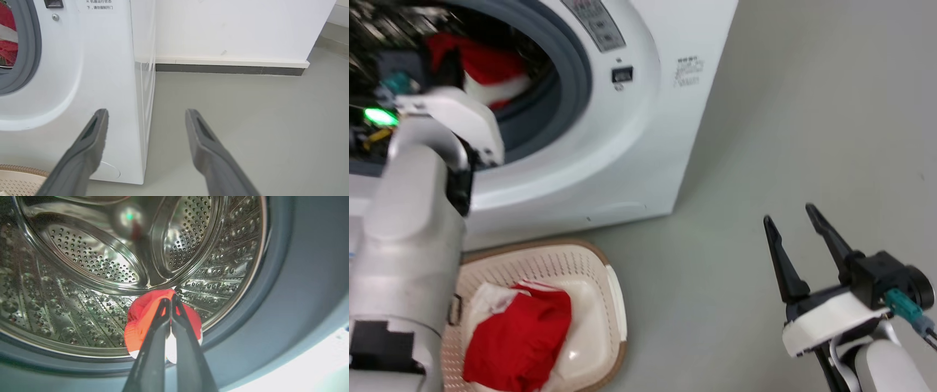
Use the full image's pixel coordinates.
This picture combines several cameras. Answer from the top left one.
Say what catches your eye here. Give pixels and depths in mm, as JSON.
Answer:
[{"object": "dark skirting", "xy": [228, 69], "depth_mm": 960}]

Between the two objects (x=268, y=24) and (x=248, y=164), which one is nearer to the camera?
(x=248, y=164)

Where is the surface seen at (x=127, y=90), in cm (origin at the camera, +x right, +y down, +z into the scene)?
(-7.2, -1.3, 29.3)

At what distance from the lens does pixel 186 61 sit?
937 mm

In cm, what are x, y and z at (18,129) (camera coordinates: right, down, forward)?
(-32.3, 6.5, 35.7)

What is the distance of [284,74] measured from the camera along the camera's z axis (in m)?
0.977

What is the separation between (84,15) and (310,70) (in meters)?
1.107

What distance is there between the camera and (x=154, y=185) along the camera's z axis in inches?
21.21

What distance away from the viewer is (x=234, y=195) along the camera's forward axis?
0.222 feet

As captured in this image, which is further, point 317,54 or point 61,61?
point 317,54

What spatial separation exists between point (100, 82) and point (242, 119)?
1.978ft

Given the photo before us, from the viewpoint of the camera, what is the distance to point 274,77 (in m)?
0.971

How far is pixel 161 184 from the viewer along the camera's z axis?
54.3 cm

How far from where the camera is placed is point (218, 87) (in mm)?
895

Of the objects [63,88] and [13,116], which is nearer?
[63,88]

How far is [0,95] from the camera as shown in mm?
325

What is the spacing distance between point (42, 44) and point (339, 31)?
4.991 ft

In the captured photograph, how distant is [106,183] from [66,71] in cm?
37.4
